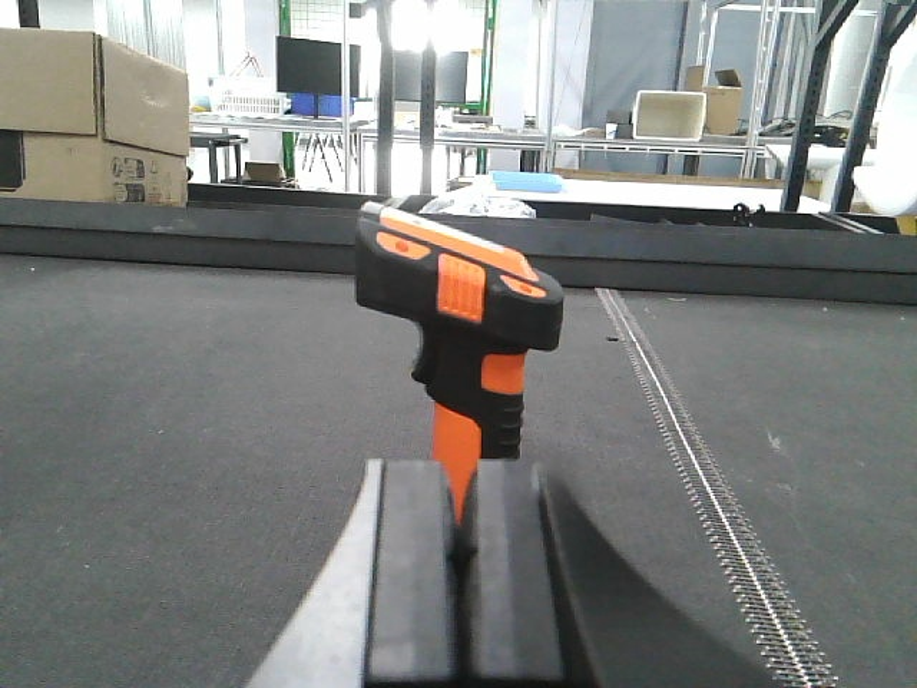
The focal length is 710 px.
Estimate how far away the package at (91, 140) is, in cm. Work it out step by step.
True span: about 21.3 cm
Edges: (89, 200), (97, 36)
Apparent span = sqrt((97 - 89)^2 + (200 - 36)^2) = 164 px
Distance from the camera = focal length * true span / apparent span = 710 * 21.3 / 164 = 92.2 cm
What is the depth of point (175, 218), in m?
0.953
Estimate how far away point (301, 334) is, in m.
0.720
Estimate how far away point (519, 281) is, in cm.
31.9
